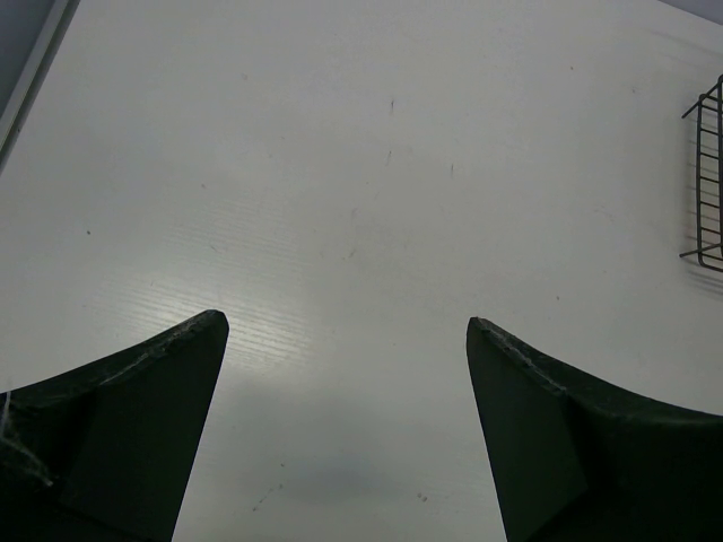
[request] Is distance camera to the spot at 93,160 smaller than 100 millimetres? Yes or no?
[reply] No.
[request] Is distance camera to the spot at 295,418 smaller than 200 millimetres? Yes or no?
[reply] No.
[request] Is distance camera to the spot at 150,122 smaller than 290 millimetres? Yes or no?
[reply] No.
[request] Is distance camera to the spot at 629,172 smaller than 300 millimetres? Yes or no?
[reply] No.
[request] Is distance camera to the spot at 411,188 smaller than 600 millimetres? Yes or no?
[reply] Yes.
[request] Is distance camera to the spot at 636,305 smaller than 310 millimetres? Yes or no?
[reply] No.
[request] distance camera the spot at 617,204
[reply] Approx. 468 millimetres.
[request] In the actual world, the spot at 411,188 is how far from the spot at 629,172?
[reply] Approx. 255 millimetres.
